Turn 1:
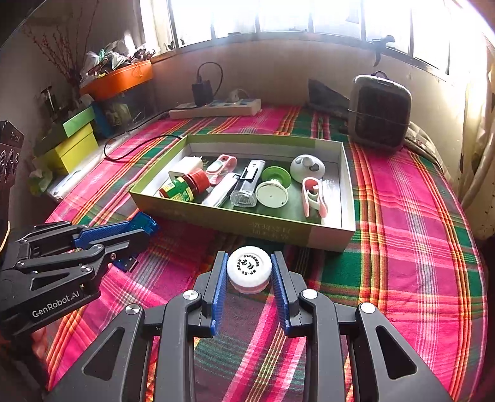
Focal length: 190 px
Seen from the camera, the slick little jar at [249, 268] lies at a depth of 11 cm.
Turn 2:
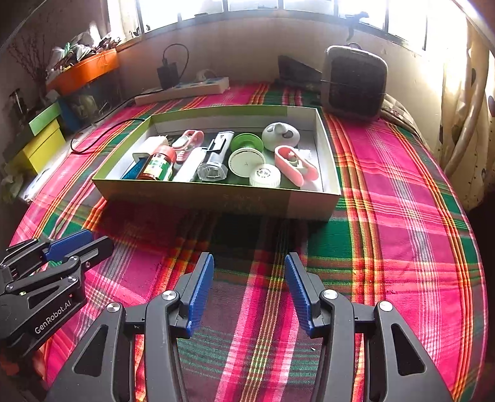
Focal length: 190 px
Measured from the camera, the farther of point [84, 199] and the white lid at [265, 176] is point [84, 199].
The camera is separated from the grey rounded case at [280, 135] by 21 cm.
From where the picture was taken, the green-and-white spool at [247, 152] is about 17 cm away.
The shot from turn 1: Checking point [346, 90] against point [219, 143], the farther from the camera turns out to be point [346, 90].
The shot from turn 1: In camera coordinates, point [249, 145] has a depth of 28 cm.
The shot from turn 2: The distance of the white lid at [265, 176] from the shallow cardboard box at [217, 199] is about 5 cm.
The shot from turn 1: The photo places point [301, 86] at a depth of 44 cm.
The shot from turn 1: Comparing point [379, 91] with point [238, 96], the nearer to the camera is point [379, 91].
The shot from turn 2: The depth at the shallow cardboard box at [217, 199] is 15 cm.
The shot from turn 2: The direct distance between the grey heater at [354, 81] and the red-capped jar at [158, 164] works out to 32 cm.
